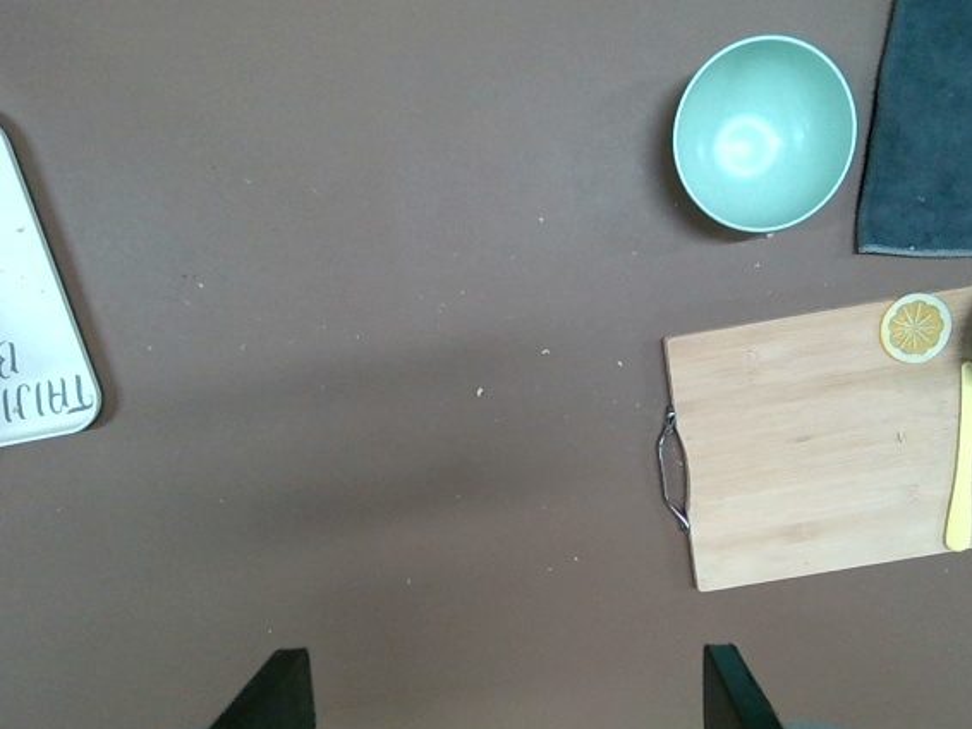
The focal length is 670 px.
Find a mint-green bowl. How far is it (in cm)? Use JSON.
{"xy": [765, 128], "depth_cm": 51.7}
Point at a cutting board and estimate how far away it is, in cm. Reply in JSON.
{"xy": [818, 439], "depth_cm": 57.5}
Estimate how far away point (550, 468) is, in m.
0.593
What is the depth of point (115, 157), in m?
0.528
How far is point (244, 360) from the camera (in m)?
0.568
